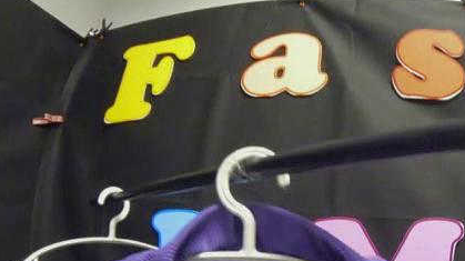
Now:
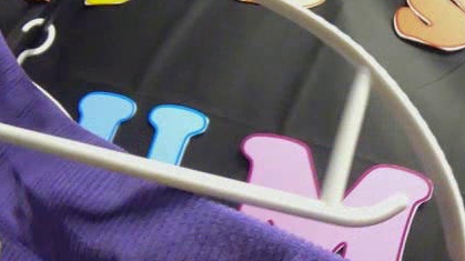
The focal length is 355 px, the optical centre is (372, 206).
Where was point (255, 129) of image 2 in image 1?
[315, 216]
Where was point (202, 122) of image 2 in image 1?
hidden
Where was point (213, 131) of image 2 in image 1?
hidden
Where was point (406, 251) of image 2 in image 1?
out of view
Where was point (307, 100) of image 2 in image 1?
[346, 179]
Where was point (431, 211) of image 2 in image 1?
out of view
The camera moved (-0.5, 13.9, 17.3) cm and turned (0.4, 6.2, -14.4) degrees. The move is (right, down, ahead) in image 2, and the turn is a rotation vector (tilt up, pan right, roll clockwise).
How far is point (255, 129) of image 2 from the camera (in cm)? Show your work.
Match in image 1: (315, 216)
Lens distortion: too large to triangulate
Estimated depth ≈ 64.0 cm
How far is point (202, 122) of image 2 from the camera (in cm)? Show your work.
Match in image 1: hidden, so can't triangulate
Estimated depth ≈ 62.0 cm
